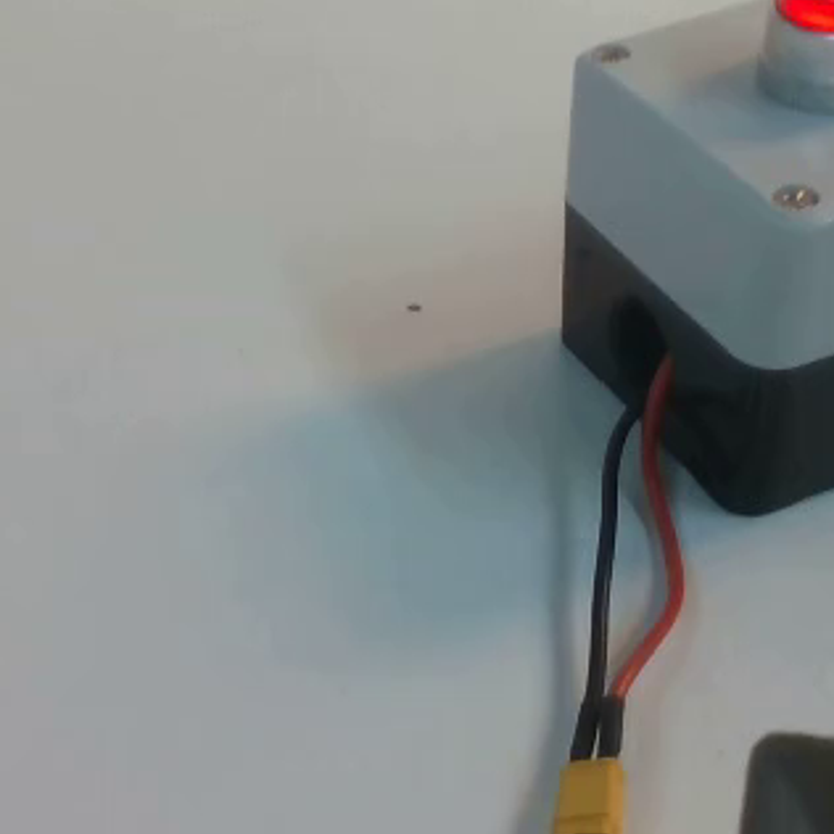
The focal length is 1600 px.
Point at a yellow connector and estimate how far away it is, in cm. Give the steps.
Pixel: (595, 785)
Edge pixels: (559, 798), (625, 801)
Apparent size = sqrt((625 - 559)^2 + (801 - 798)^2) = 66 px
Actual size: about 1.0 cm
Distance = focal length * actual size / apparent size = 1600 * 1.0 / 66 = 24.2 cm
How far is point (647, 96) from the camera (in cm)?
28.8
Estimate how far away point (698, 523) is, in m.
0.307
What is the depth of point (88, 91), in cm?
46.7
